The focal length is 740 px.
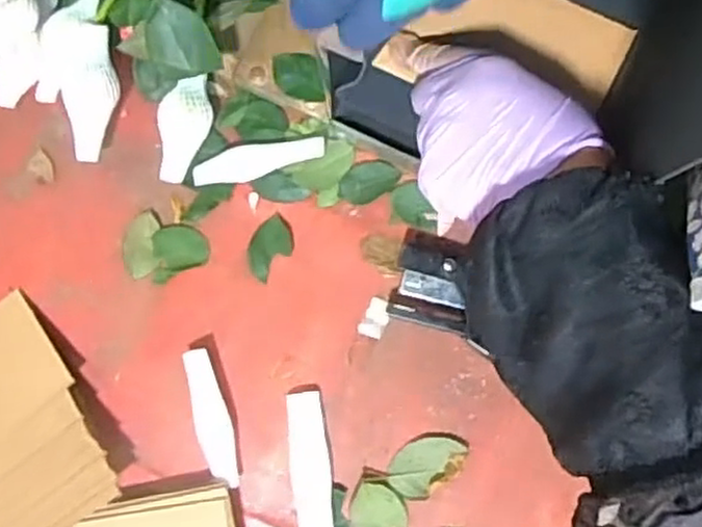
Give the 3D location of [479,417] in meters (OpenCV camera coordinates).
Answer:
(0.082, 0.098, 0.472)

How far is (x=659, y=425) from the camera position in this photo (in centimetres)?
27.4

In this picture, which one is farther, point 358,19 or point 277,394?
point 277,394

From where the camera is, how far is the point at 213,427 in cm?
46.2

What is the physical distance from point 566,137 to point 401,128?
0.12 m

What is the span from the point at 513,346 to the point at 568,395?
0.140 ft

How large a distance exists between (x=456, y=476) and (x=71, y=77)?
0.35 meters

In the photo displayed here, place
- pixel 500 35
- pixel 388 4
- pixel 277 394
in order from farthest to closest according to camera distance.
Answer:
pixel 277 394, pixel 500 35, pixel 388 4

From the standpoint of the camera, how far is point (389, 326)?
48.4 cm

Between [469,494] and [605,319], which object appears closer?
[605,319]

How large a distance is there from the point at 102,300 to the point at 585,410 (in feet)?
1.06

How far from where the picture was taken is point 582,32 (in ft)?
1.41

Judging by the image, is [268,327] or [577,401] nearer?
[577,401]

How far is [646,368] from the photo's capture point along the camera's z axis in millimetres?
278

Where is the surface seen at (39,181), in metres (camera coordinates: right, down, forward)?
(-0.208, -0.055, 0.492)

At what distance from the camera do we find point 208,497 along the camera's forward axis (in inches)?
17.99

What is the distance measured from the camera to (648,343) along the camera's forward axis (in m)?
0.28

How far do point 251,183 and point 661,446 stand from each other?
30.1 centimetres

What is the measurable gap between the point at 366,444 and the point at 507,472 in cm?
9.0

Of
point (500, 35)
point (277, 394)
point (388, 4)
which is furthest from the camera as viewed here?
point (277, 394)

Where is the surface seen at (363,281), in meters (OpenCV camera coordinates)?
(0.008, 0.012, 0.484)

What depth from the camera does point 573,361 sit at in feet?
0.97

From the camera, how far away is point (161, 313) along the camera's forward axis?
19.15 inches
